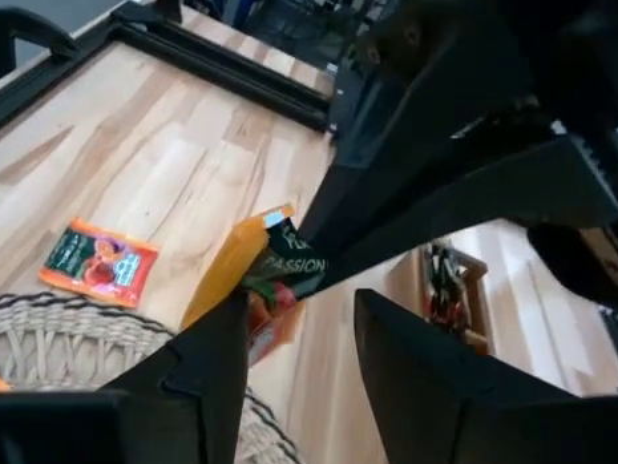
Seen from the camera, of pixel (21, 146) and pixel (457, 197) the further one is pixel (21, 146).
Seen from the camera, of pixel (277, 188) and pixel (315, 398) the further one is pixel (277, 188).
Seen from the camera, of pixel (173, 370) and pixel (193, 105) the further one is pixel (193, 105).
